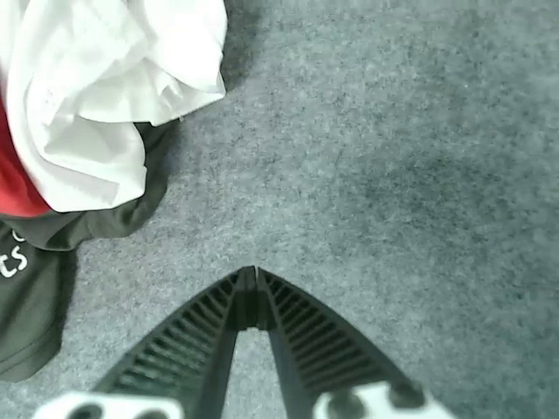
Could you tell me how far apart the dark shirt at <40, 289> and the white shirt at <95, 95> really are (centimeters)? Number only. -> 12.4
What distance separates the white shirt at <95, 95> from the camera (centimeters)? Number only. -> 17.0
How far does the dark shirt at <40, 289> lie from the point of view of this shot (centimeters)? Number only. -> 22.6
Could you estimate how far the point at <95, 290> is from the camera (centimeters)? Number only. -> 24.2
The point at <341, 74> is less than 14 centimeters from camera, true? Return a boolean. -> false
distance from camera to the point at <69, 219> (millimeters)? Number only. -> 215
